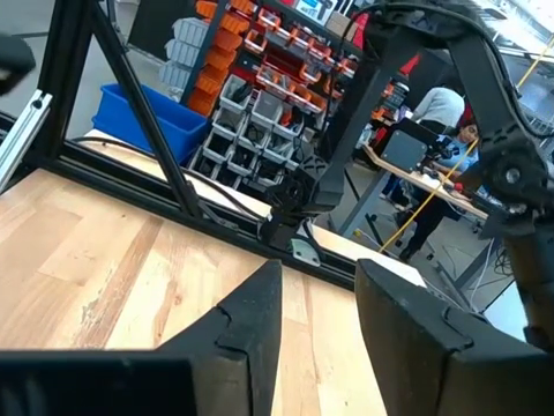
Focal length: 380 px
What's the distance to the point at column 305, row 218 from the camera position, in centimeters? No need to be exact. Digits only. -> 59
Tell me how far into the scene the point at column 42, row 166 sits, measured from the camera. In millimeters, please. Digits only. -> 512
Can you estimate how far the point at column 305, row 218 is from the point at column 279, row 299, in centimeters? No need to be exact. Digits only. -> 51
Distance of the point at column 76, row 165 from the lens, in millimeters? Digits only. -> 531
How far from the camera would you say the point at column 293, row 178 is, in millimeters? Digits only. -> 553
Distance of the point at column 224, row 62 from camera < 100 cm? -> no
